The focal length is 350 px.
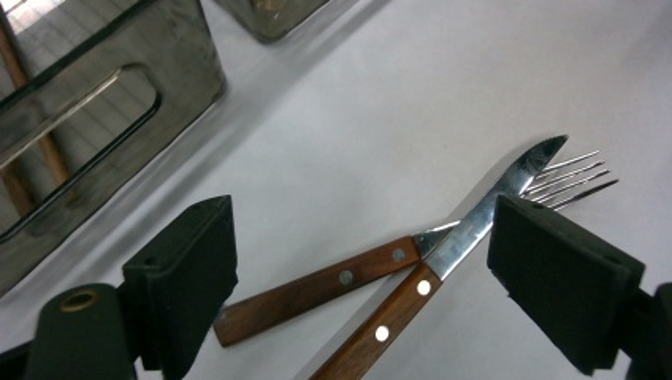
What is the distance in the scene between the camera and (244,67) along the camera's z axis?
18.5cm

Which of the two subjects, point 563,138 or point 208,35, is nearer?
point 208,35

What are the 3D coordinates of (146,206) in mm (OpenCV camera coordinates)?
(-91, 8, 164)

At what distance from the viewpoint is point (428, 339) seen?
0.531 feet

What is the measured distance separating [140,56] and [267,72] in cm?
7.8

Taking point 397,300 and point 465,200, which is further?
point 465,200

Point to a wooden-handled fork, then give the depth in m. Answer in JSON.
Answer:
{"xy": [333, 281], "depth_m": 0.157}

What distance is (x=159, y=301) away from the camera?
63mm

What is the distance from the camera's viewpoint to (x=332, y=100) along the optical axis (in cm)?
18.6

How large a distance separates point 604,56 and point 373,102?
15.0cm

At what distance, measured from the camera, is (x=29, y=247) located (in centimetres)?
13.9

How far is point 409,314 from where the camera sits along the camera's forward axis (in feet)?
0.515

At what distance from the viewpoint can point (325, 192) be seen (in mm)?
174

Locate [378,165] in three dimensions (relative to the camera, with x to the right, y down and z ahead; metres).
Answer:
(0.022, -0.013, 0.180)

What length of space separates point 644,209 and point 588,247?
168 mm

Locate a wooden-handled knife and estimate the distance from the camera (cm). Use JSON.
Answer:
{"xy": [442, 265], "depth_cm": 16.6}

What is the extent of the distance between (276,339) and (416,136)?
4.84 inches

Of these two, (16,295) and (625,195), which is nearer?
(16,295)

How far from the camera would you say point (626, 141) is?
0.644 feet
